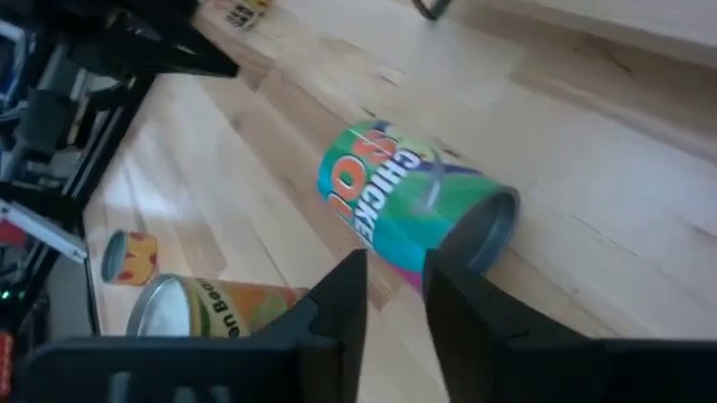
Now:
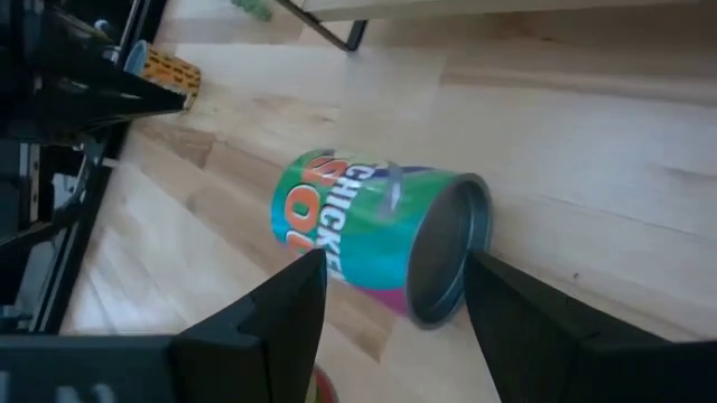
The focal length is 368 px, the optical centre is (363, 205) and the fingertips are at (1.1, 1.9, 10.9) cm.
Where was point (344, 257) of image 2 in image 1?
[377, 233]
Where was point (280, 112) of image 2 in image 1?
[344, 59]
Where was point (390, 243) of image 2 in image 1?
[420, 234]
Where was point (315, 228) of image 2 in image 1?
[356, 200]
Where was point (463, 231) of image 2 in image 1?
[484, 231]
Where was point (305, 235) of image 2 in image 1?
[346, 202]
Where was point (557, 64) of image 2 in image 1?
[626, 97]
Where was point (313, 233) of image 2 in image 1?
[353, 203]
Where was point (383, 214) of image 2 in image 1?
[420, 207]
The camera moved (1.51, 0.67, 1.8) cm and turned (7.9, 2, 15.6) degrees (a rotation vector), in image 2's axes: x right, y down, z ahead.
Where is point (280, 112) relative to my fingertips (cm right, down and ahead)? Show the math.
Same point in image 1: (344, 59)
Lens distortion: small
With the camera's turn undone = (344, 59) rotated by (-7.9, -2, -15.6) degrees = (302, 126)
Shift in x = 302 - 280 = 22 px
Pixels from centre = 302 - 363 = -61 px
Depth = (focal length * move right - pixels from centre * move ahead) / shift = (368 * 1.51 - (-61) * 1.8) / 22 = (555.68 - (-109.8)) / 22 = 665.48 / 22 = 30.2 cm
Right of the camera = (x - centre x) * depth / focal length = (280 - 363) * 30.2 / 368 = -6.8 cm
Down from the camera = (y - centre y) * depth / focal length = (112 - 205) * 30.2 / 368 = -7.6 cm
From the fingertips = (right, down, depth) - fingertips = (-6.8, -7.6, 30.2) - (1.1, 1.9, 10.9) = (-7.9, -9.5, 19.3) cm
Is that point where the fingertips would close? no
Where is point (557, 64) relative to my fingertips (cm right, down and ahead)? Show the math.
Same point in image 1: (626, 97)
Lens distortion: small
With the camera's turn undone = (626, 97) rotated by (-7.9, -2, -15.6) degrees = (568, 91)
Shift in y = 91 - 64 = 27 px
Pixels from centre = 91 - 205 = -114 px
Depth = (focal length * move down - pixels from centre * move ahead) / shift = (368 * 0.67 - (-114) * 1.8) / 27 = (246.56 - (-205.2)) / 27 = 451.76 / 27 = 16.7 cm
Right of the camera = (x - centre x) * depth / focal length = (557 - 363) * 16.7 / 368 = 8.8 cm
Down from the camera = (y - centre y) * depth / focal length = (64 - 205) * 16.7 / 368 = -6.4 cm
From the fingertips = (right, down, depth) - fingertips = (8.8, -6.4, 16.7) - (1.1, 1.9, 10.9) = (7.7, -8.3, 5.8) cm
Is that point where the fingertips would close? no
